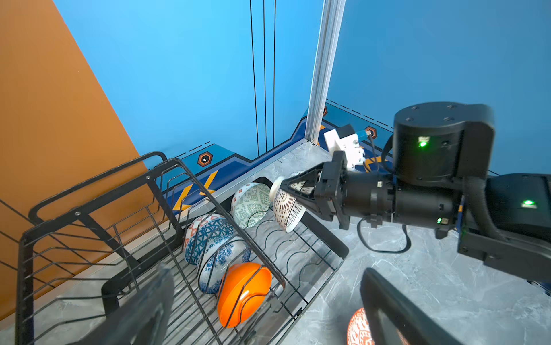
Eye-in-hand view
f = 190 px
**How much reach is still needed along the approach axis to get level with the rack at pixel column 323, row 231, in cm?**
28.1 centimeters.

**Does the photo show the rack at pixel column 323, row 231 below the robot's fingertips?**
No.

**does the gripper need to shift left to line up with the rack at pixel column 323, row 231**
No.

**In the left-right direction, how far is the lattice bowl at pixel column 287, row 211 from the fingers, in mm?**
33 millimeters right.

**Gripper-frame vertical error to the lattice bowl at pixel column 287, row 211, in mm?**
110 millimeters down.

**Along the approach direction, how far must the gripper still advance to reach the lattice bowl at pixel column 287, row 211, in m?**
0.190 meters.

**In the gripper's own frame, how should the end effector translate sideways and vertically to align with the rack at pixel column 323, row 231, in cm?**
13.2 centimeters right, then 23.7 centimeters down.

